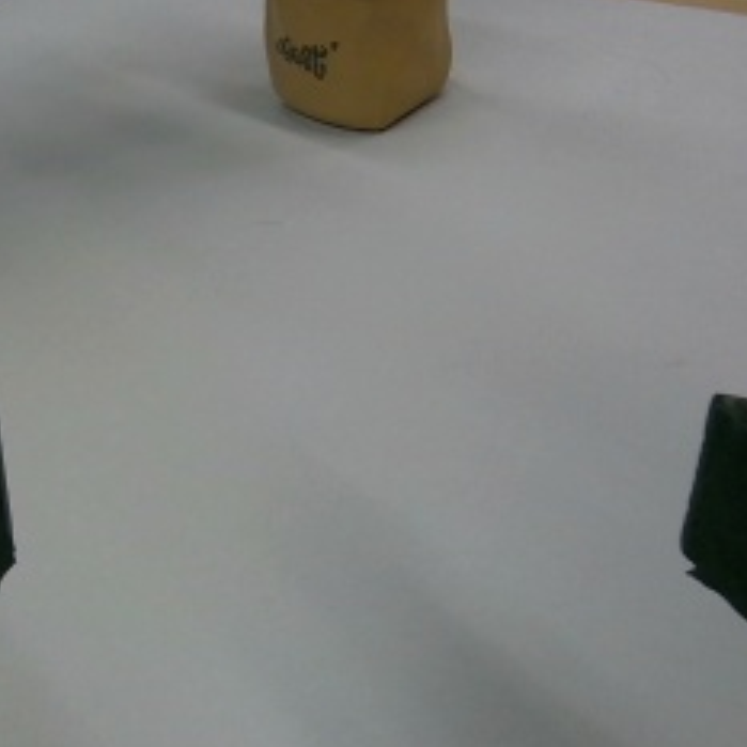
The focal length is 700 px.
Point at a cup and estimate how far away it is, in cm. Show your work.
Location: (357, 52)
Opposite edges: (270, 60), (450, 60)
Apparent size = 450 - 270 = 180 px
Physical size ≈ 7.9 cm
Distance from the camera = focal length · physical size / apparent size = 700 · 7.9 / 180 = 30.7 cm
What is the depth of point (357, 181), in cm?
28.1
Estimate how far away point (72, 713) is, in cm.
15.1
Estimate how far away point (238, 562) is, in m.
0.169
